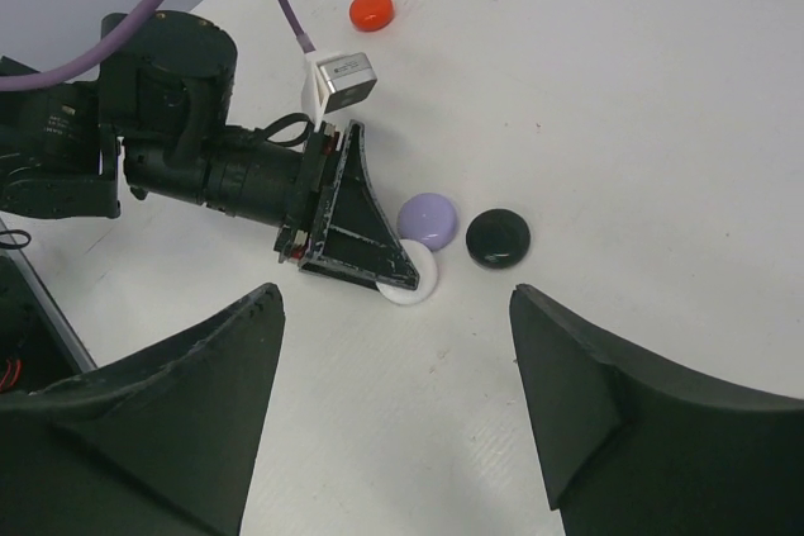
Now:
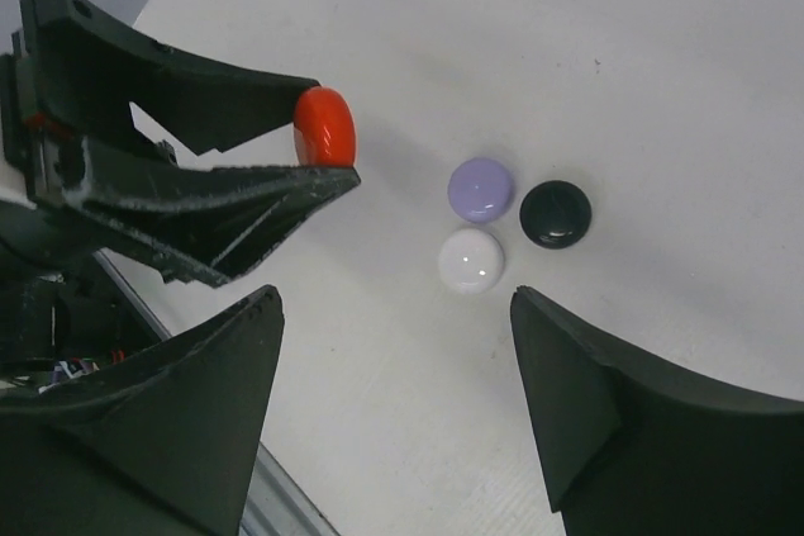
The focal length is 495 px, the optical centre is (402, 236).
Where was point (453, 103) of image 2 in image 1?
[413, 147]
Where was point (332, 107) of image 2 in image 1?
moved
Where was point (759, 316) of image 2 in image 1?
[677, 334]
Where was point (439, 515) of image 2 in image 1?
out of view
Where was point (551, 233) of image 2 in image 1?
[495, 254]
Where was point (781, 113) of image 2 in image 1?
[684, 171]
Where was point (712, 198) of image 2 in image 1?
[633, 233]
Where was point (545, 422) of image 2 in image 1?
on the gripper
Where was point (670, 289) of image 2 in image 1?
[599, 309]
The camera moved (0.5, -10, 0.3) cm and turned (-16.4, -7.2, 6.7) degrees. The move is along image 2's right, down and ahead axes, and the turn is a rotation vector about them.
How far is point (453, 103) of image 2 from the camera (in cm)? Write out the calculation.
Same point in image 1: (413, 147)
Lens distortion: small
With the camera's turn undone = (413, 147) rotated by (16.4, 7.2, -6.7) degrees = (460, -18)
Shift in y = -18 - 103 = -121 px
Pixels from centre = -18 - 236 = -254 px
Depth = (focal length * move down - pixels from centre * move ahead) / shift = (495 * (-10) - (-254) * 0.3) / (-121) = (-4950 - (-76.2)) / (-121) = -4873.8 / (-121) = 40.3 cm
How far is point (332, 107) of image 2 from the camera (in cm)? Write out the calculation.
Same point in image 1: it moved, so can't triangulate
Depth by eye ≈ 23.0 cm
